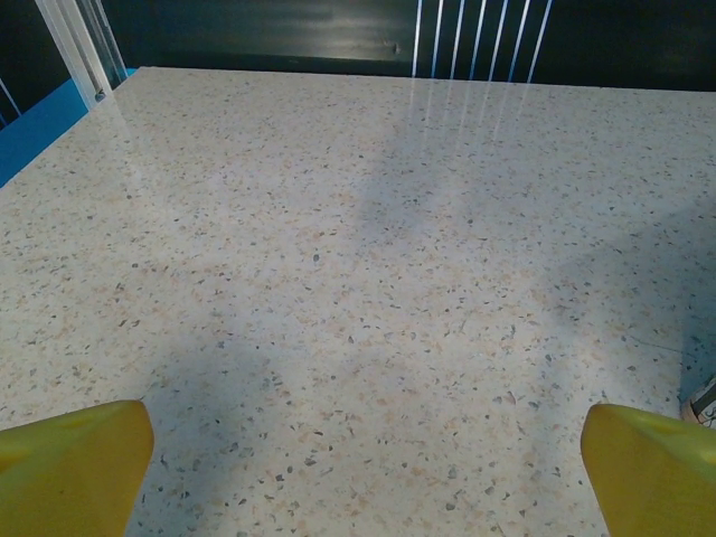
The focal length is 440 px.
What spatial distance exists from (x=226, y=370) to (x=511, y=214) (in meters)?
0.188

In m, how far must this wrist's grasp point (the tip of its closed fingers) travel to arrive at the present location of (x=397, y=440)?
0.086

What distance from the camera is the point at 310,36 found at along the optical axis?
418mm

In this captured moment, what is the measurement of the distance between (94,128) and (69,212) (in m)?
0.113

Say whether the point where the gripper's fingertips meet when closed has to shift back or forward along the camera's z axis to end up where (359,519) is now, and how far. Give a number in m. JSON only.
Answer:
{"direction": "forward", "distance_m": 0.058}

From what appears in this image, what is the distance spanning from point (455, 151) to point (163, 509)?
277 mm

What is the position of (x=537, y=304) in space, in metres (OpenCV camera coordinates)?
(0.090, 0.019, 0.218)

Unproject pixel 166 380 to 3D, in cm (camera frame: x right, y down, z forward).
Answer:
(-8.4, 5.0, 19.0)

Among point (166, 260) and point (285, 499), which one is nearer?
point (285, 499)

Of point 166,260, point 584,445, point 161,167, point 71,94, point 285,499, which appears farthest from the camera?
point 71,94

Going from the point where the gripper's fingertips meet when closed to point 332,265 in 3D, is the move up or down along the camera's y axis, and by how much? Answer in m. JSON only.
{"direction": "up", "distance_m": 0.035}

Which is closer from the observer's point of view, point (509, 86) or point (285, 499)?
point (285, 499)

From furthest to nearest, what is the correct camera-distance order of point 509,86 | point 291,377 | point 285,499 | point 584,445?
1. point 509,86
2. point 291,377
3. point 285,499
4. point 584,445

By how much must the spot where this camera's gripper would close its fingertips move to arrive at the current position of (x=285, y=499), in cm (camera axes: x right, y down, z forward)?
(-2.7, 4.9, 6.3)

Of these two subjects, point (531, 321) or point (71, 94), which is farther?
point (71, 94)

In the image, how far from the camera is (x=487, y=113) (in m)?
0.361

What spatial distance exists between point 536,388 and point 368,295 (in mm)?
89

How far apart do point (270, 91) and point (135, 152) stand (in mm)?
134

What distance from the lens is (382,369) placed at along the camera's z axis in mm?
193

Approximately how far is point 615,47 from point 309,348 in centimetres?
40.2

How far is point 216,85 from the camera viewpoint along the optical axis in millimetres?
404

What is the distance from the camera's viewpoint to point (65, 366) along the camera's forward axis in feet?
0.641

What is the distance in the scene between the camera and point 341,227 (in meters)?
0.261

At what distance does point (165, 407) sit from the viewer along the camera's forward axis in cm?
18.1

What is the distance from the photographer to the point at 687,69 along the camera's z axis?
401 mm

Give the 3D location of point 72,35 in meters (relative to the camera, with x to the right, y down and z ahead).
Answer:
(-0.268, -0.218, 0.404)

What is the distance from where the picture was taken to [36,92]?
1.316 ft
